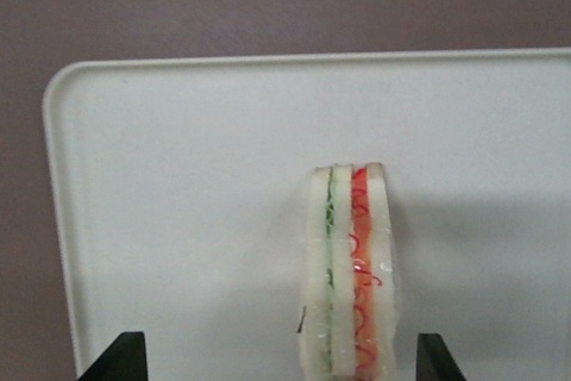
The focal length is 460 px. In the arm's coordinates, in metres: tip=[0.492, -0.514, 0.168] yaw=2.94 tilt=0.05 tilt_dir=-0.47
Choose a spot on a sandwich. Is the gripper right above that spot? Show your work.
Sandwich: at (347, 287)
Spot straight below the gripper: (307, 251)
Error right in the picture ≈ 0.024 m
Error up in the picture ≈ -0.014 m
Picture right, in the arm's axes = (cos(yaw), sin(yaw)) = (cos(2.94), sin(2.94)) = (-0.980, 0.200)
Picture up, in the arm's axes = (-sin(yaw), cos(yaw)) = (-0.200, -0.980)
Move = error right × picture right + error up × picture up = 0.024 × (-0.980, 0.200) + (-0.014) × (-0.200, -0.980) = (-0.021, 0.019) m
Goal = tip + move = (0.492, -0.514) + (-0.021, 0.019) = (0.471, -0.495) m
Length of the move = √((-0.021)² + 0.019²) = 0.028 m
Lined up (within 0.02 m)? 0.028 ≥ 0.02, so no
